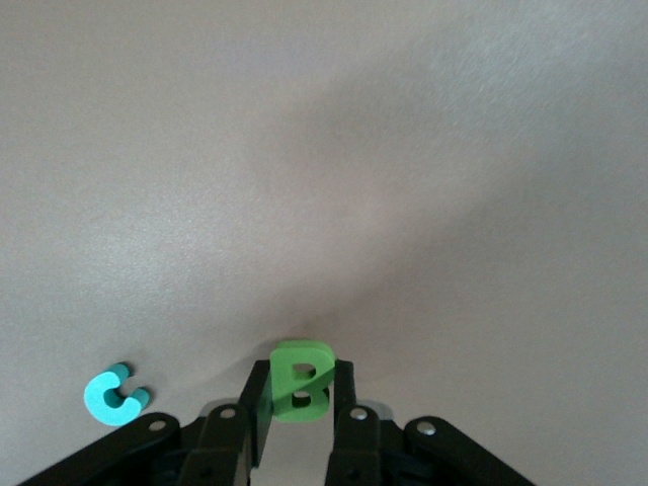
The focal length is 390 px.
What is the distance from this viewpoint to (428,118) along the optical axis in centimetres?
15.5

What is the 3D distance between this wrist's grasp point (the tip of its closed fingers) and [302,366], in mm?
18

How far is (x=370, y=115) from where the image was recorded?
0.508 feet

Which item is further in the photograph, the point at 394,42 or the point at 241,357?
the point at 241,357

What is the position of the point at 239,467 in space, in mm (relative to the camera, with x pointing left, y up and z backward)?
(20, -51, -90)

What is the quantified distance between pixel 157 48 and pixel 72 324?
0.398 ft

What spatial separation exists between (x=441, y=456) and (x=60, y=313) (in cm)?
16.3

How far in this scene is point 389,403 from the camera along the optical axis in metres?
0.17

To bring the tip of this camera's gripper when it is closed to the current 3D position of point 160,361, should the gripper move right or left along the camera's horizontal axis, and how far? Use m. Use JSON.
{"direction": "left", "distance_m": 0.063}

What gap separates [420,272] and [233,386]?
0.314 ft

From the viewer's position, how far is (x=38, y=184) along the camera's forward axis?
6.30 inches

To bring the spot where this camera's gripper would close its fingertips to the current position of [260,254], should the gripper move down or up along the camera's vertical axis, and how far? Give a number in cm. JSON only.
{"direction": "up", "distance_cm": 5.9}

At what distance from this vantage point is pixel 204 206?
161mm

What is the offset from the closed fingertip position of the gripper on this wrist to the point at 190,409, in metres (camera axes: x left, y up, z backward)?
(0.051, -0.011, -0.011)

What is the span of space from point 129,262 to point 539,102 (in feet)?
0.59

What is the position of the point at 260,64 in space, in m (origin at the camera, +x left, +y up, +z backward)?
(0.026, 0.071, -0.152)

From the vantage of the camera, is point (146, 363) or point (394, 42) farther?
point (146, 363)

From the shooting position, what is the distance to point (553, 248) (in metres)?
0.16

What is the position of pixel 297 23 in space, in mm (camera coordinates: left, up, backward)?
(12, 86, -150)

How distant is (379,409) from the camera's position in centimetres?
16.5

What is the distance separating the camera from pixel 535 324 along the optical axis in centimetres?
16.8

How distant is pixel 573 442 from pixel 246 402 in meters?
0.15

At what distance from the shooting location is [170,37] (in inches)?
5.93

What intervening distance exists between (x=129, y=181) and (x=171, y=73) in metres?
0.05
